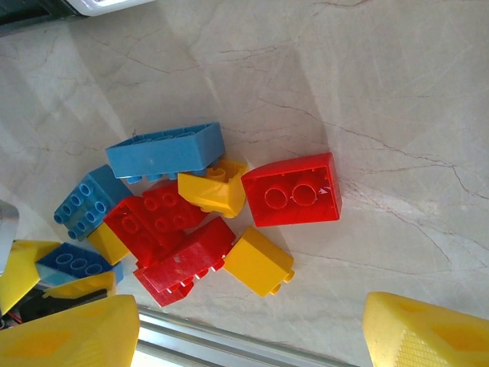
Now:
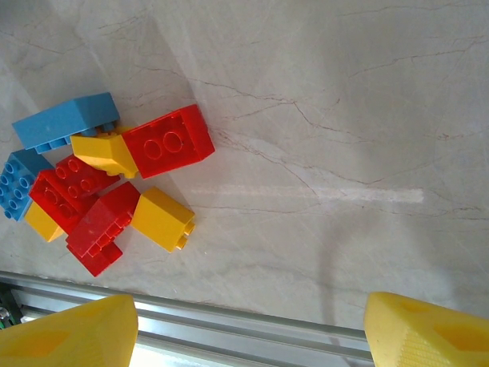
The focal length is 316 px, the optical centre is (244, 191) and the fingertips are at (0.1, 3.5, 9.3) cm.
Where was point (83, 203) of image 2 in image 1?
[168, 236]
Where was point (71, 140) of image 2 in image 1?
[178, 177]
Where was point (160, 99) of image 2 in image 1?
[282, 139]
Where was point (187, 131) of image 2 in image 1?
[329, 189]
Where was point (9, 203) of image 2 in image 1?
[76, 224]
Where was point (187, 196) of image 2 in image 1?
[289, 241]
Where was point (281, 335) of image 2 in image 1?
out of view
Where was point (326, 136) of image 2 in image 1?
[482, 206]
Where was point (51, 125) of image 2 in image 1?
[156, 158]
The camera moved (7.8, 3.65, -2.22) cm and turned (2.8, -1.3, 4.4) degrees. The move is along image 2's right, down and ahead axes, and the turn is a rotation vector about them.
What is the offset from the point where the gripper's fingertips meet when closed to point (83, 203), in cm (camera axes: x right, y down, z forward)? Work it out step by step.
Match in image 1: (168, 236)
Lens distortion: small
Corrected for the turn = (168, 236) rotated by (-2.8, 1.3, -4.4) degrees = (179, 257)
Parallax in x = 179 - 83 = 96 px
Pixels from centre = 179 - 244 = -65 px
Depth = (focal length · move right - pixels from centre · move ahead) / parallax = (316 · 7.8 - (-65) · (-2.22)) / 96 = (2464.8 - 144.3) / 96 = 2320.5 / 96 = 24.2 cm
Right of the camera = (x - centre x) · depth / focal length = (83 - 244) · 24.2 / 316 = -12.3 cm
Down from the camera = (y - centre y) · depth / focal length = (203 - 191) · 24.2 / 316 = 0.9 cm
From the fingertips = (right, down, depth) - fingertips = (-12.3, 0.9, 24.2) - (0.1, 3.5, 9.3) = (-12.4, -2.6, 14.9) cm
Would the fingertips close on that exact spot? no
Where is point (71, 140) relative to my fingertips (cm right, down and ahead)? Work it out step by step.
Match in image 1: (178, 177)
Lens distortion: small
Corrected for the turn = (178, 177) rotated by (-2.8, 1.3, -4.4) degrees = (185, 197)
Parallax in x = 185 - 71 = 114 px
Pixels from centre = 185 - 244 = -59 px
Depth = (focal length · move right - pixels from centre · move ahead) / parallax = (316 · 7.8 - (-59) · (-2.22)) / 114 = (2464.8 - 130.98) / 114 = 2333.82 / 114 = 20.5 cm
Right of the camera = (x - centre x) · depth / focal length = (71 - 244) · 20.5 / 316 = -11.2 cm
Down from the camera = (y - centre y) · depth / focal length = (140 - 191) · 20.5 / 316 = -3.3 cm
From the fingertips = (right, down, depth) - fingertips = (-11.2, -3.3, 20.5) - (0.1, 3.5, 9.3) = (-11.3, -6.8, 11.2) cm
Would the fingertips close on that exact spot? no
